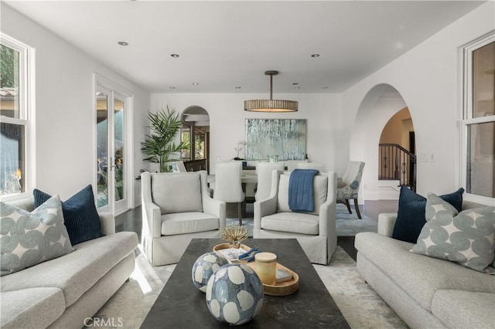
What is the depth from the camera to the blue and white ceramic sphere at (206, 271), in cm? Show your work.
Edge pixels: (220, 254), (195, 287)
True size across the view ≈ 21.2 cm
Apparent size = sqrt((220 - 195)^2 + (287 - 254)^2) = 41 px
Focal length ≈ 320 px
Depth = focal length * true size / apparent size = 320 * 21.2 / 41 = 165.5 cm
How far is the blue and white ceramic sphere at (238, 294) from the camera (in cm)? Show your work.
Edge pixels: (234, 262), (234, 325)
True size across the view ≈ 26.6 cm
Apparent size = 325 - 262 = 63 px
Depth = focal length * true size / apparent size = 320 * 26.6 / 63 = 135.1 cm
